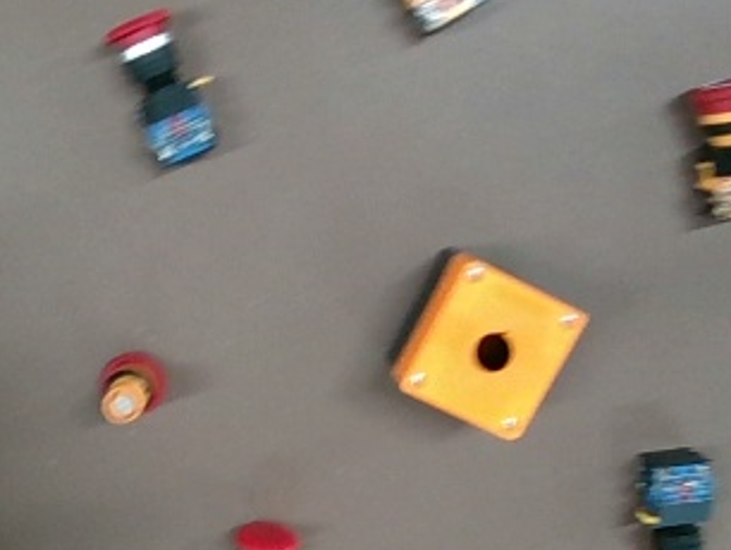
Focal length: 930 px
Input: If I'm looking through this camera, how far away is point (333, 44)?
Output: 20.8 inches
Input: Is point (617, 493) more than 10 inches from where the picture was taken?
Output: yes
Input: Determine whether point (529, 68) is located at a distance greater than 40 inches from the camera.
Output: no
Input: Tell me how far into the scene point (495, 80) sits, measured from the camera.
Output: 21.4 inches
Input: How far is point (352, 481) to point (495, 80)?
Output: 9.9 inches
Input: Roughly how far is point (37, 278) from point (617, 493) in the actual scene?
Output: 15.0 inches
Input: How far from point (333, 44) is point (529, 68)?
Output: 4.4 inches
Input: Let me know the depth of point (37, 278).
Output: 20.7 inches
